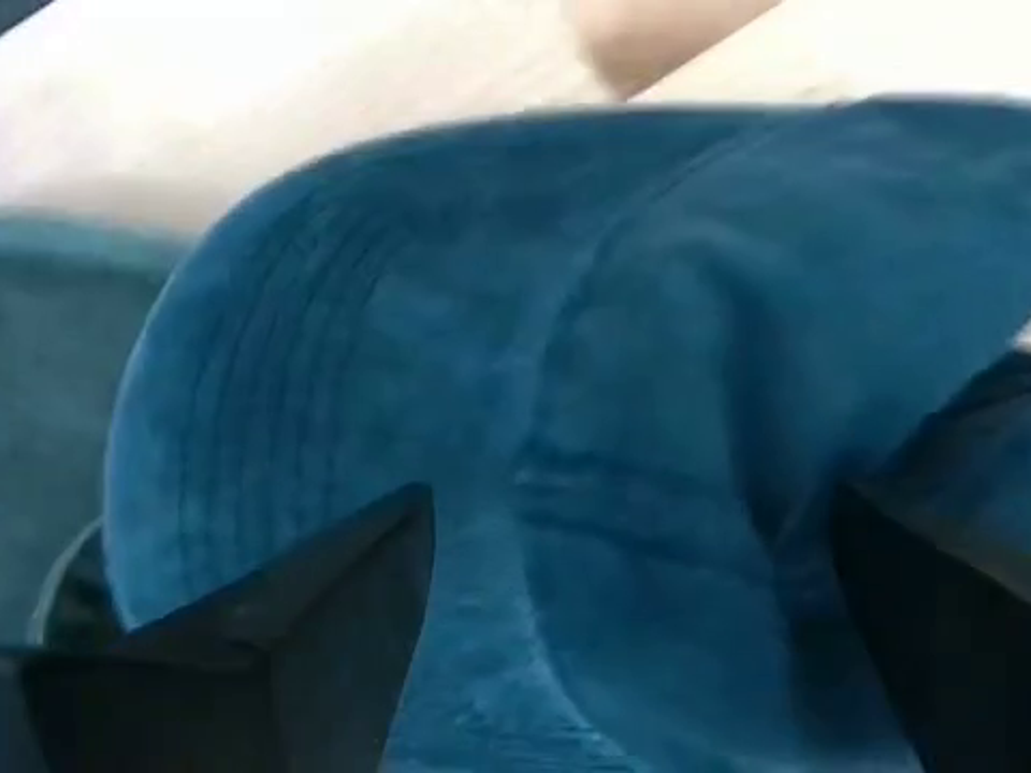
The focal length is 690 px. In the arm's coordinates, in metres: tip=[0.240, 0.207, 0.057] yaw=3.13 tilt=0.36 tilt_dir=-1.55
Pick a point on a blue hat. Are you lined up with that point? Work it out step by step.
Blue hat: pixel (656, 396)
Going straight down, the gripper lands at: (626, 509)
Gap right in the picture ~ 0.005 m
Gap up in the picture ~ 0.018 m
Picture right, in the arm's axes = (cos(yaw), sin(yaw)) = (cos(3.13), sin(3.13)) = (-1.000, 0.012)
Picture up, in the arm's axes = (-sin(yaw), cos(yaw)) = (-0.012, -1.000)
Move = gap right * picture right + gap up * picture up = 0.005 * (-1.000, 0.012) + 0.018 * (-0.012, -1.000) = (-0.005, -0.018) m
New position = tip + move = (0.240, 0.207) + (-0.005, -0.018) = (0.235, 0.189) m
Distance to move = sqrt((-0.005)**2 + (-0.018)**2) = 0.019 m
Lined up (within 0.02 m)? 0.019 < 0.02, so yes
